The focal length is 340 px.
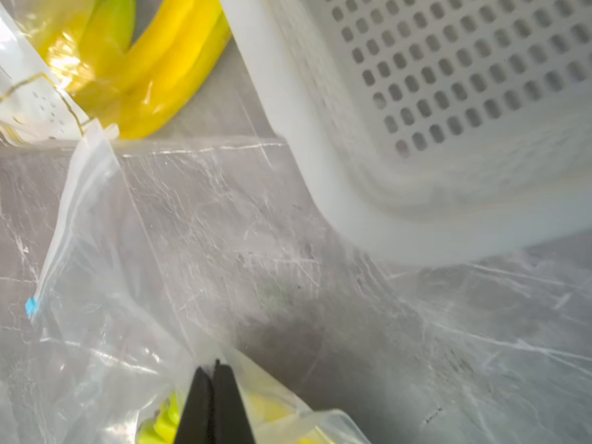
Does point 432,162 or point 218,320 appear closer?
point 432,162

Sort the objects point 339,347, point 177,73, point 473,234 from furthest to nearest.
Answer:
point 339,347 > point 177,73 > point 473,234

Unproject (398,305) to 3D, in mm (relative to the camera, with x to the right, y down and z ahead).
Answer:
(62, 49, 246)

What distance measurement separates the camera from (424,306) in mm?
243

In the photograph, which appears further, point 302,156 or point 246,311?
point 246,311

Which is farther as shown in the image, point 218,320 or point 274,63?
point 218,320

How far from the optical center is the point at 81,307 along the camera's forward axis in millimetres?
286

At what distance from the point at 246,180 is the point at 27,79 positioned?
0.509 feet

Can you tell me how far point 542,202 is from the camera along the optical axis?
0.14 metres

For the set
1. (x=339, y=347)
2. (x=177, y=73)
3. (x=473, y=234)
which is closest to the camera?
(x=473, y=234)

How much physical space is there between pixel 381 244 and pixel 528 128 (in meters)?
0.14

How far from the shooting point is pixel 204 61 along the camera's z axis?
230 millimetres

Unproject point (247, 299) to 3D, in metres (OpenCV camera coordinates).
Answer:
(-0.038, 0.054, 0.261)

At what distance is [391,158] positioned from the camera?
240mm

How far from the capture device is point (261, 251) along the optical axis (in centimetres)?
25.7

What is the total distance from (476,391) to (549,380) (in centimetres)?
3.6

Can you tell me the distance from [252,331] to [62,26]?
22.9 centimetres

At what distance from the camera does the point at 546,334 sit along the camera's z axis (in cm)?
23.5

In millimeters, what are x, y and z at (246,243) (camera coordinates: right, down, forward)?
(-39, 15, 259)

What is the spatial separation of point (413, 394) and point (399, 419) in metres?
0.02

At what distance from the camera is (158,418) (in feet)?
0.72

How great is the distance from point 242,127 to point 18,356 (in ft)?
1.04

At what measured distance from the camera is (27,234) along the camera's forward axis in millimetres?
295
